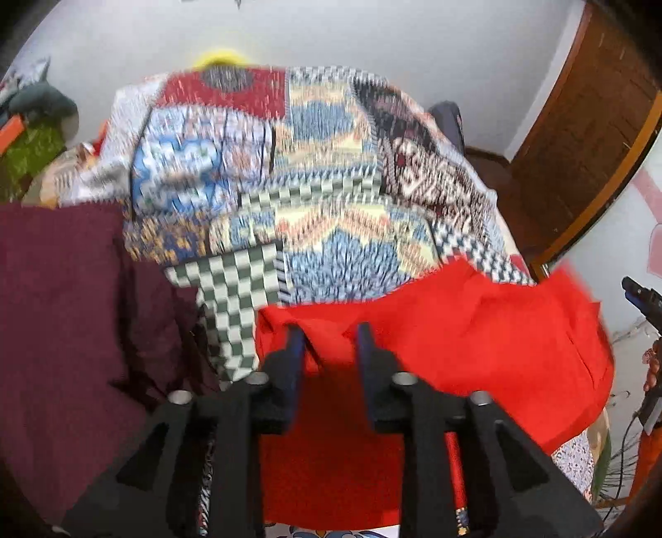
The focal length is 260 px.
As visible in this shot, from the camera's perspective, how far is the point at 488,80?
102.5 centimetres

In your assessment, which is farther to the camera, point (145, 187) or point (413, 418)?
point (145, 187)

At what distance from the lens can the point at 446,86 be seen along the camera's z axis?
1079 mm

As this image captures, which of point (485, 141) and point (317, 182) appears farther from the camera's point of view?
point (485, 141)

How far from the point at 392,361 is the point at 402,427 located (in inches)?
1.15

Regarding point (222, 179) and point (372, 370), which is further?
point (222, 179)

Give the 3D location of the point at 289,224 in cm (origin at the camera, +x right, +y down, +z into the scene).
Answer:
(-4.1, -4.1, 24.4)

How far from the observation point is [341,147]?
1.180 feet

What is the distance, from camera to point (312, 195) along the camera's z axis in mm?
327

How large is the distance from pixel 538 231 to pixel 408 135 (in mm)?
1575

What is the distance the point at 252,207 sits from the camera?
330 mm

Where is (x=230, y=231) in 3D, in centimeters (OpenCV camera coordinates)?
(-10.2, -3.6, 24.1)

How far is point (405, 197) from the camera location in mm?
350

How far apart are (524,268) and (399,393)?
49.4 cm

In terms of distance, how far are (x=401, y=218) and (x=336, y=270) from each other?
0.107 metres

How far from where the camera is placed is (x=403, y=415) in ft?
0.217

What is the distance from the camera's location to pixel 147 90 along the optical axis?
27.1cm
